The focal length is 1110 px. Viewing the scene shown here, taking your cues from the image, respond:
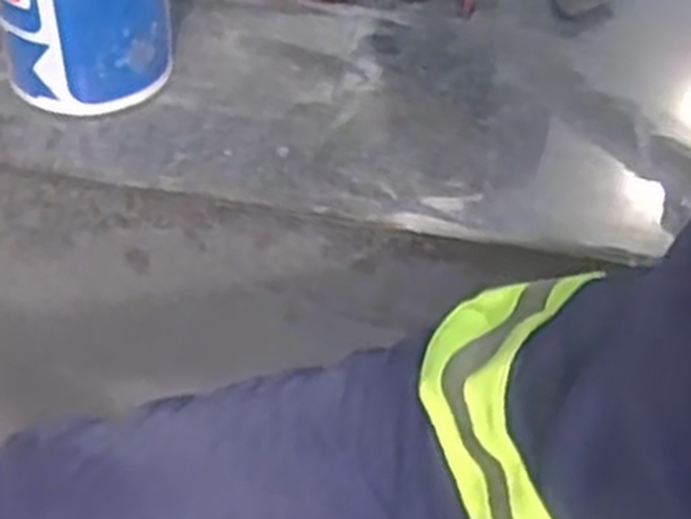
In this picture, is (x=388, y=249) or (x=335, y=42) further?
(x=335, y=42)

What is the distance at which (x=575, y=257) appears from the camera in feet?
2.00

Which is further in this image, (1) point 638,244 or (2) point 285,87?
(2) point 285,87

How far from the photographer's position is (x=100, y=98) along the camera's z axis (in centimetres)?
66.7

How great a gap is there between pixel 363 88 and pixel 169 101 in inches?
4.83

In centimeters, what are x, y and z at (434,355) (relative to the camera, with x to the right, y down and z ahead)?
(3.3, 3.5, 40.8)

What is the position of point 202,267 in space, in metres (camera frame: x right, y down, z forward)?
(-0.086, 0.005, 0.674)

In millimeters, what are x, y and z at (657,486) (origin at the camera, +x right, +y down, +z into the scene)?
(88, 64, 318)

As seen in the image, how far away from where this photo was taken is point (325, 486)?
414mm

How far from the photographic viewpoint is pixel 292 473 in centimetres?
41.4

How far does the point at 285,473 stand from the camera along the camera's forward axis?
1.356 ft

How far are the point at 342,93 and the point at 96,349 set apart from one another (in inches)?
9.39

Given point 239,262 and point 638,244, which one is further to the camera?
point 239,262

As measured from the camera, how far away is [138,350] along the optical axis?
74.8 centimetres

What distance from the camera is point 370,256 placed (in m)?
0.64

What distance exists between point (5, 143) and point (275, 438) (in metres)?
0.33

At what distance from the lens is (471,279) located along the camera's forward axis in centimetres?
63.6

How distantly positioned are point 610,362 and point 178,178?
1.189 ft

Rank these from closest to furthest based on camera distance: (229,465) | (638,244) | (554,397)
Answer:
(554,397) → (229,465) → (638,244)

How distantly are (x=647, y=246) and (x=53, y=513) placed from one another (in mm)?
345

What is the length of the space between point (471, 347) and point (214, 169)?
0.28 metres

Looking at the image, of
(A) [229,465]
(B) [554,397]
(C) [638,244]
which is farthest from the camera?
(C) [638,244]

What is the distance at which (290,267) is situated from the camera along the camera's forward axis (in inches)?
25.89
